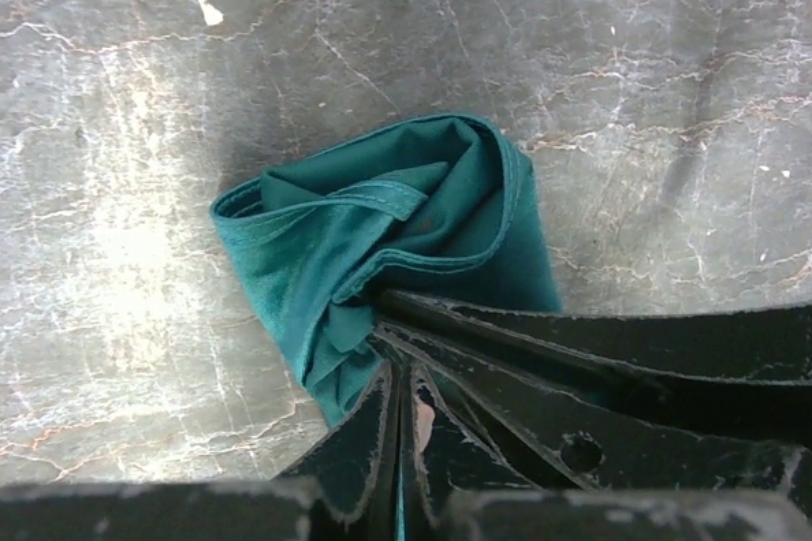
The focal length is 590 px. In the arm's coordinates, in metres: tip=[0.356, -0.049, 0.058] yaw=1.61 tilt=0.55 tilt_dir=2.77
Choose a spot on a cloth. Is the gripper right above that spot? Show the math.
Cloth: pixel (401, 211)
Going straight down, the gripper lands at: (384, 342)
Gap right in the image: about 0.006 m
Gap up in the image: about 0.036 m
Image right, in the arm's axes = (cos(yaw), sin(yaw)) = (cos(1.61), sin(1.61)) = (-0.039, 0.999)
Image up, in the arm's axes = (-sin(yaw), cos(yaw)) = (-0.999, -0.039)
Move = gap right * image right + gap up * image up = 0.006 * (-0.039, 0.999) + 0.036 * (-0.999, -0.039) = (-0.036, 0.005) m
New position = tip + move = (0.356, -0.049) + (-0.036, 0.005) = (0.320, -0.044) m
Distance to move = sqrt((-0.036)^2 + 0.005^2) = 0.036 m
Lined up (within 0.02 m)? 0.036 >= 0.02, so no
